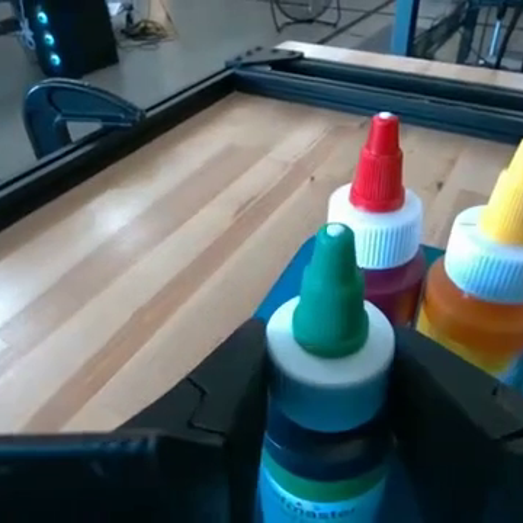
In a coordinate system for this image where y increases upward, would the white collar get a higher y value than the green-tipped food coloring bottle at (330, 314)?
A. no
B. yes
Answer: A. no
If you scatter-plot the objects' pixel coordinates on matplotlib's default y-up axes without inverting them, which of the green-tipped food coloring bottle at (330, 314) or the white collar is plotted lower?
A. the white collar
B. the green-tipped food coloring bottle
Answer: B. the green-tipped food coloring bottle
